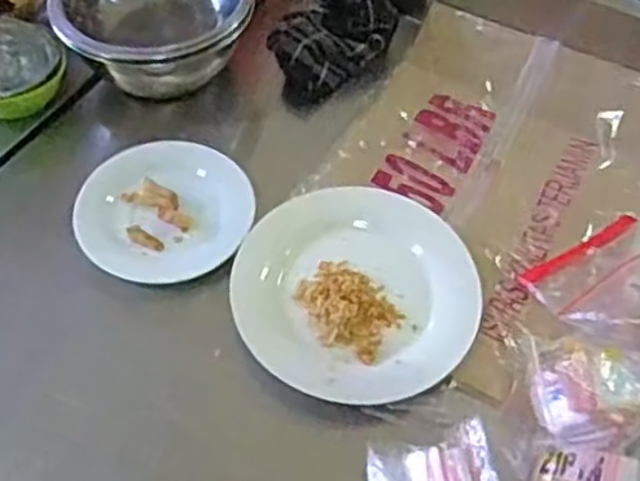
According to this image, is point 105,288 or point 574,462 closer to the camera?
point 574,462

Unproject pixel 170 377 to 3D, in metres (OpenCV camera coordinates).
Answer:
(-0.117, 0.108, 0.623)

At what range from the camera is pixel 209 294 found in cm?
65.4

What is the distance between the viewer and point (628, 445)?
0.568m

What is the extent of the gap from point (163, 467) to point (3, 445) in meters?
0.123

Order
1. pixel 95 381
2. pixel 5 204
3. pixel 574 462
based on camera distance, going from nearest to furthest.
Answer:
pixel 574 462 → pixel 95 381 → pixel 5 204

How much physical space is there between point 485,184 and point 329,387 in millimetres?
253

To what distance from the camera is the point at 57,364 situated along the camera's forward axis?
63.0 cm

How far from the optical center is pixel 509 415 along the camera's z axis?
0.570 meters

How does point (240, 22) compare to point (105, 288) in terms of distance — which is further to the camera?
point (240, 22)

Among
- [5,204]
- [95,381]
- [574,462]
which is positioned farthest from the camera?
[5,204]

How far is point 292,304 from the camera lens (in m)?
0.635

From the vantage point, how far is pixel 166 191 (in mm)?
700

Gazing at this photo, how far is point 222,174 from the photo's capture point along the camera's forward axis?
694 mm

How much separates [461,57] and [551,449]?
417mm

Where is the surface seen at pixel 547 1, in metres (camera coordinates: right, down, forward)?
(0.251, -0.263, 0.857)

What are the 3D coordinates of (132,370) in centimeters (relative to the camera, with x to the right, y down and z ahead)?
(-14.8, 10.2, 62.9)

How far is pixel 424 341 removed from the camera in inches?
24.55

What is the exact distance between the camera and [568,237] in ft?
2.244

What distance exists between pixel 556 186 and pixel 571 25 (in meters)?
0.234

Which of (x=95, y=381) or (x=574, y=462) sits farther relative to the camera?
(x=95, y=381)

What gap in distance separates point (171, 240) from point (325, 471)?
9.41 inches

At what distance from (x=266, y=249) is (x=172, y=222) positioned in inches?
3.62
